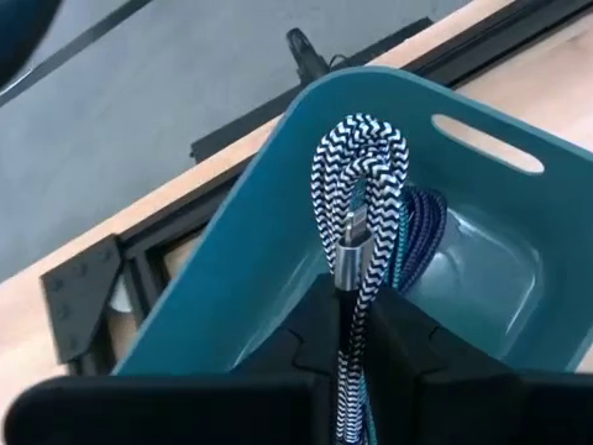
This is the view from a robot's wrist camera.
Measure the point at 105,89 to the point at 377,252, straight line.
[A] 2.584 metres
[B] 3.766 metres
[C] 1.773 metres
[C]
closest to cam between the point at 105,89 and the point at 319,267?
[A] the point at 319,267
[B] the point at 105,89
[A]
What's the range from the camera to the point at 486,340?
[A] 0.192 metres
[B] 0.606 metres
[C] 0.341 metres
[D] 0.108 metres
[A]
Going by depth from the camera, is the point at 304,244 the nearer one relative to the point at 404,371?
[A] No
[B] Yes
[A]
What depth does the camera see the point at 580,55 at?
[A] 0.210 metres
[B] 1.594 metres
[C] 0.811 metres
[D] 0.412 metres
[A]
